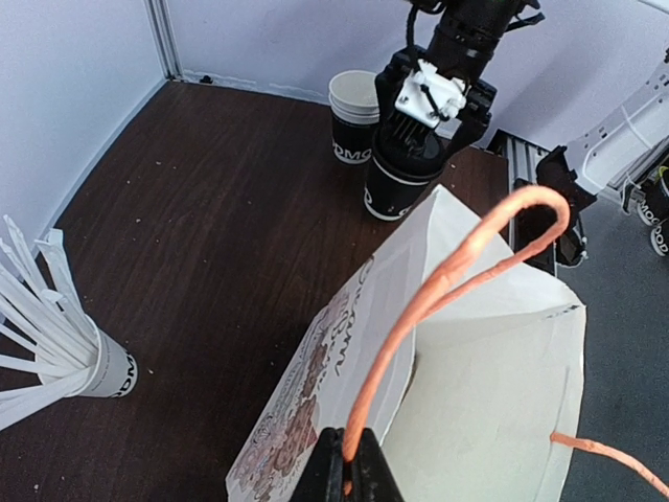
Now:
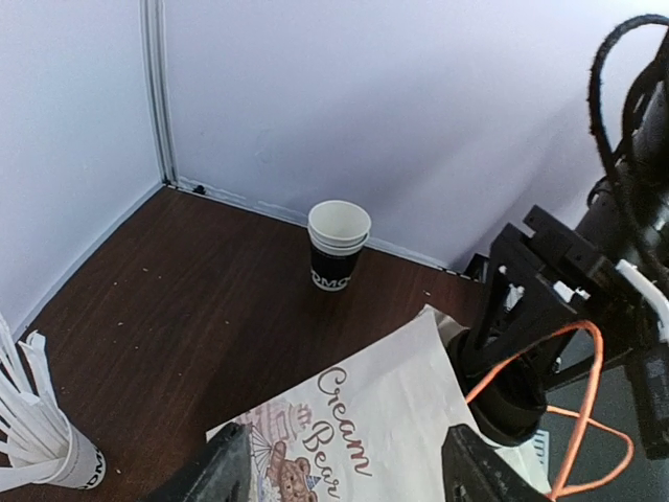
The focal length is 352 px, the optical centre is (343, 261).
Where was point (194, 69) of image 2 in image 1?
out of view
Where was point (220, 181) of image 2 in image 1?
[226, 68]
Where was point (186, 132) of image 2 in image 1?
[187, 23]
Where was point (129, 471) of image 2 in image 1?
[161, 369]
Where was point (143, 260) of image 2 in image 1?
[155, 155]
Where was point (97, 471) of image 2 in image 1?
[129, 374]
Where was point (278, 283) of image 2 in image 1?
[299, 160]
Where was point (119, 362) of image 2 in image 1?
[141, 259]
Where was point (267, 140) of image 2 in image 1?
[275, 20]
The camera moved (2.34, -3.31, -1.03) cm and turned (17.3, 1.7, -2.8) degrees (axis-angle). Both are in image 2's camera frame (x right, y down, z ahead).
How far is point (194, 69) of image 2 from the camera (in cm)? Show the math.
Same point in image 1: out of view, so can't triangulate
Depth ≈ 56.4 cm
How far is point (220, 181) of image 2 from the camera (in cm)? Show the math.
Same point in image 1: (226, 68)
Lens distortion: too large to triangulate
Depth ≈ 73.2 cm
